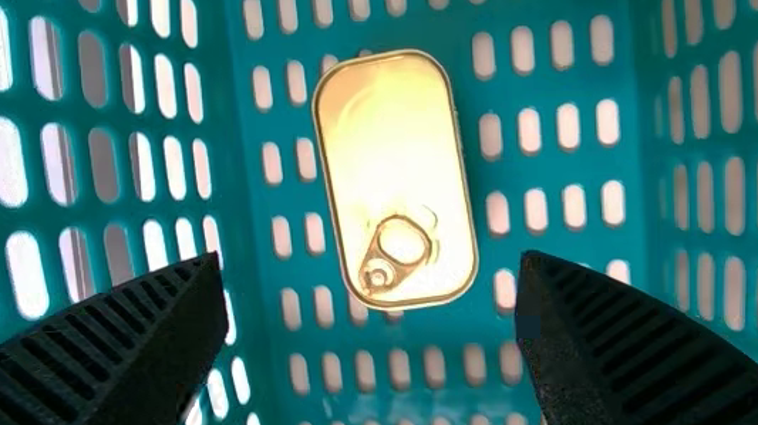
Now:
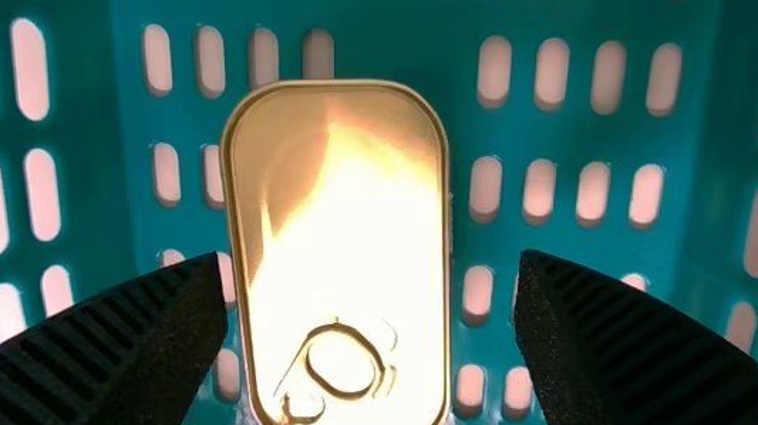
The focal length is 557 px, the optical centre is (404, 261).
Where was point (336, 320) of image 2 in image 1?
[395, 212]
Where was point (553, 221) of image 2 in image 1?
[543, 150]
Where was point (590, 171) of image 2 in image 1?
[563, 110]
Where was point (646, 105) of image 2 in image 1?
[593, 59]
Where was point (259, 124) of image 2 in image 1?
[334, 90]
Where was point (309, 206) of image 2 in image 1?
[370, 137]
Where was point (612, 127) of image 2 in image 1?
[572, 78]
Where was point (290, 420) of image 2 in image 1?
[373, 289]
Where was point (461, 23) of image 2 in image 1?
[457, 28]
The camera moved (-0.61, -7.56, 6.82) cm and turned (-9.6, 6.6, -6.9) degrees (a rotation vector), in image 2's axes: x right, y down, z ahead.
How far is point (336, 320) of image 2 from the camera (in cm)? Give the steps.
Same point in image 1: (395, 212)
Lens distortion: small
With the camera's turn undone = (395, 212) rotated by (9.6, -6.6, 6.9) degrees = (341, 110)
Parallax in y = 110 - 320 = -210 px
Pixels from centre = 110 - 261 = -151 px
Depth = (focal length * move down - pixels from centre * move ahead) / parallax = (557 * (-7.56) - (-151) * 6.82) / (-210) = (-4210.92 - (-1029.82)) / (-210) = -3181.1 / (-210) = 15.1 cm
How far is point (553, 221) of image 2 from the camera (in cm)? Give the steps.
Same point in image 1: (543, 150)
Lens distortion: small
With the camera's turn undone = (543, 150) rotated by (9.6, -6.6, 6.9) degrees = (499, 67)
Parallax in y = 67 - 221 = -154 px
Pixels from centre = 67 - 261 = -194 px
Depth = (focal length * move down - pixels from centre * move ahead) / parallax = (557 * (-7.56) - (-194) * 6.82) / (-154) = (-4210.92 - (-1323.08)) / (-154) = -2887.84 / (-154) = 18.8 cm
